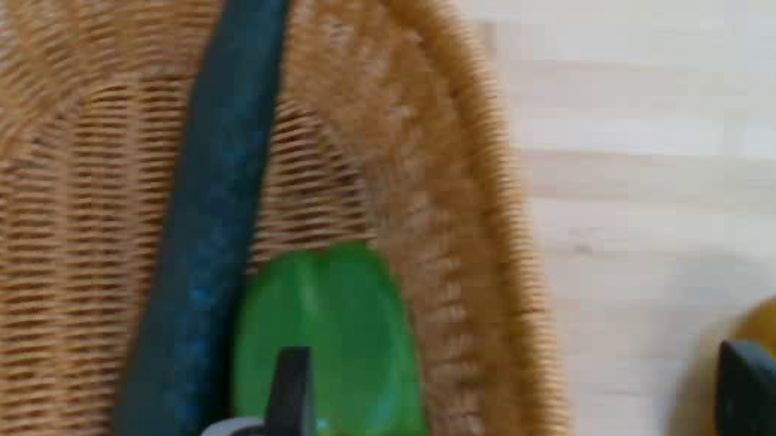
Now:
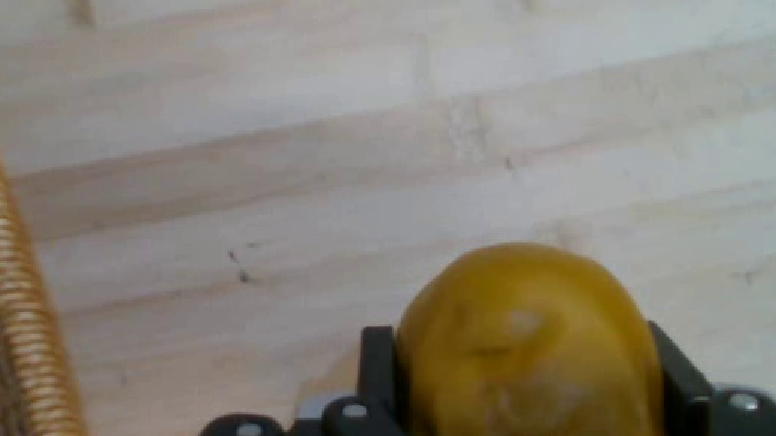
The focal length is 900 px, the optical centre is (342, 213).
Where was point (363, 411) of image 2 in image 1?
on the gripper
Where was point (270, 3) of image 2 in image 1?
[622, 66]
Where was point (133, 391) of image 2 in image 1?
hidden
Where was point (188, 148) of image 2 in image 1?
[551, 152]
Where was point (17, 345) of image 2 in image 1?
[511, 223]
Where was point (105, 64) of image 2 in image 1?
[496, 82]
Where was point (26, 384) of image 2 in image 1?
[515, 248]
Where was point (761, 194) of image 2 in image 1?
out of view
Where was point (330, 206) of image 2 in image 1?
[653, 215]
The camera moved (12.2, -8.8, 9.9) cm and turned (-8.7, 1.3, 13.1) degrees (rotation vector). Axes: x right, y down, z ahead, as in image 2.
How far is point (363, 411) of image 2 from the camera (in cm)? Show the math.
Same point in image 1: it moves with the camera, so can't triangulate
Depth ~ 13.6 cm
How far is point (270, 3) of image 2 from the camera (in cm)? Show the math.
Same point in image 1: (622, 66)
Lens distortion: small
With the camera's turn undone = (622, 66) rotated by (8.7, -1.3, -13.1) degrees = (553, -137)
Shift in x = 553 - 270 = 283 px
Pixels from centre = 553 - 342 = 211 px
Depth = (focal length * move right - pixels from centre * move ahead) / shift = (900 * 12.2 - 211 * 9.9) / 283 = (10980 - 2088.9) / 283 = 8891.1 / 283 = 31.4 cm
